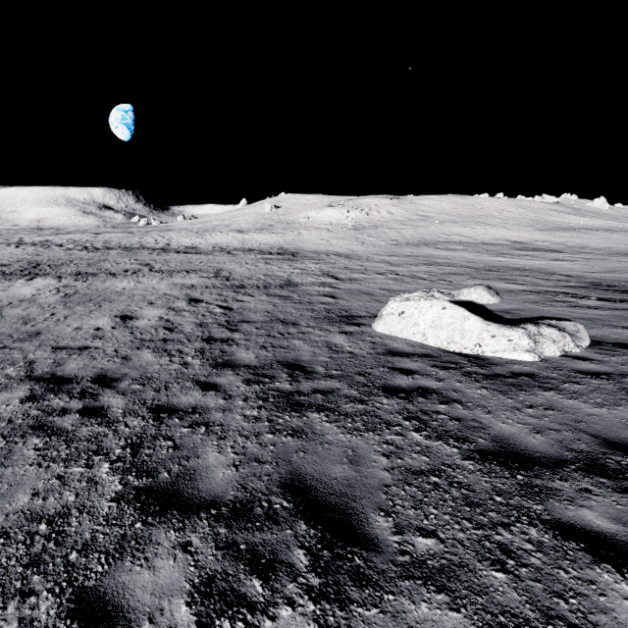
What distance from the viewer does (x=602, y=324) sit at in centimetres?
1006

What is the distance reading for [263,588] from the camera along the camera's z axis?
2.49 metres

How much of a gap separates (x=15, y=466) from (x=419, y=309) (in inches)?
346

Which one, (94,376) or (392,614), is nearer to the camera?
(392,614)

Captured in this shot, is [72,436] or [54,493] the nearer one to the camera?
[54,493]

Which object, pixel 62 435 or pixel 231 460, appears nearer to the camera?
pixel 231 460

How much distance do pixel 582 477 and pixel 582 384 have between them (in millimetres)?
3108

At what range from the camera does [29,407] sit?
563 centimetres

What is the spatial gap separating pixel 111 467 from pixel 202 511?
1589mm

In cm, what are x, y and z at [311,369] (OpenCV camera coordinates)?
(-6, 125, 705)

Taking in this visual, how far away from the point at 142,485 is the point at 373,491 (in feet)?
8.69

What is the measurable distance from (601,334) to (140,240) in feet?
173

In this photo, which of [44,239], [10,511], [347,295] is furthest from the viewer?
[44,239]

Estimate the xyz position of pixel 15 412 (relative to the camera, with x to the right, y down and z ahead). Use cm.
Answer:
(-520, 172, 547)

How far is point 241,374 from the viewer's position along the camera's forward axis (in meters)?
6.88

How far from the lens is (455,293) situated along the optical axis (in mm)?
14219

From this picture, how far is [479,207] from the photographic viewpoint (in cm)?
6025

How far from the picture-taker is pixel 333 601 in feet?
7.82

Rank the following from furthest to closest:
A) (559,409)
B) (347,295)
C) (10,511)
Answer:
(347,295) > (559,409) > (10,511)

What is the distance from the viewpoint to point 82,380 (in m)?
6.79

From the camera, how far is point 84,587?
2.54 metres

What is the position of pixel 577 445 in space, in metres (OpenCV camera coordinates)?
(3.43, 1.72, 4.09)

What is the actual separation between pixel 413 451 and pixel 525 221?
5961cm
